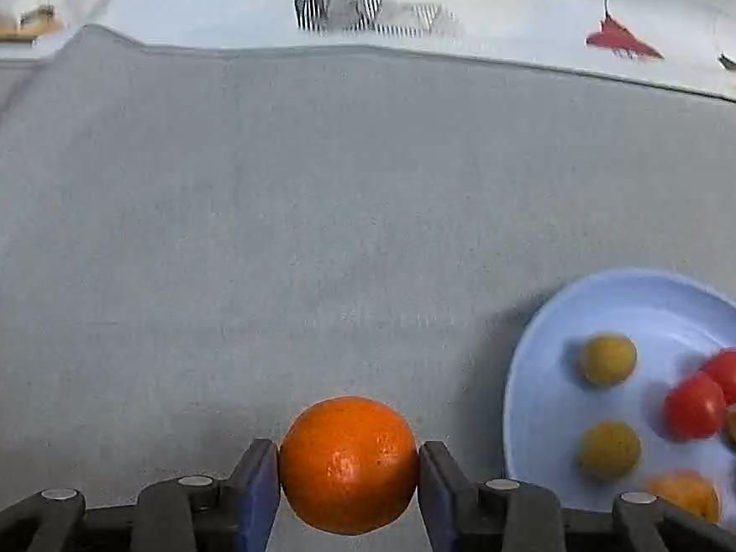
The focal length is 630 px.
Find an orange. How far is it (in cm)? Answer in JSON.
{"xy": [348, 453], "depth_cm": 14.2}
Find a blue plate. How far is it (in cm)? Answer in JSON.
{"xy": [674, 320], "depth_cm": 30.2}
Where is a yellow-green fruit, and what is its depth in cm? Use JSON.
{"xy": [609, 449], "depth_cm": 24.5}
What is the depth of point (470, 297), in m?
0.30
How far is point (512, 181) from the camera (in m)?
0.35
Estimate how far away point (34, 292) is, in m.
0.26
